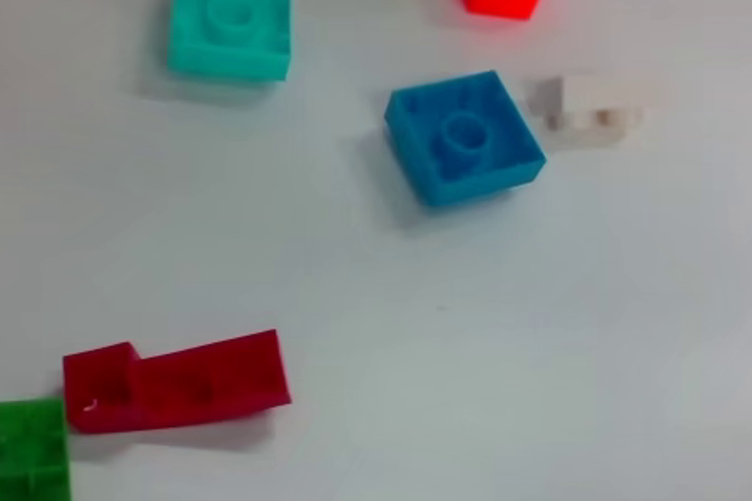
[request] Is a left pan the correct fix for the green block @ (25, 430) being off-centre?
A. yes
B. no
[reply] A
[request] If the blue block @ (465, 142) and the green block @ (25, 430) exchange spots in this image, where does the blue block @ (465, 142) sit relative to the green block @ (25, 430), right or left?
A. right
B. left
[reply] B
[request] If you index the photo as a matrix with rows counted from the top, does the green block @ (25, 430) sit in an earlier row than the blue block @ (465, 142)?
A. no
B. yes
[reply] A
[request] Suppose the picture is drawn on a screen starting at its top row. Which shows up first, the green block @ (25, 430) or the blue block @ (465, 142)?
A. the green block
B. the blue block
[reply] B
